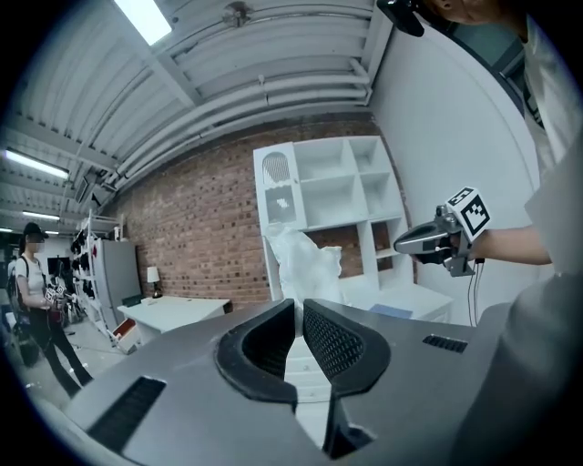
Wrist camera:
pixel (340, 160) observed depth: 111 centimetres
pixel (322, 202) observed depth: 112 centimetres
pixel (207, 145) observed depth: 135 centimetres
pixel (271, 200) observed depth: 90 centimetres
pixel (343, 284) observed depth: 103 centimetres
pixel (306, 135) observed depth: 124 centimetres
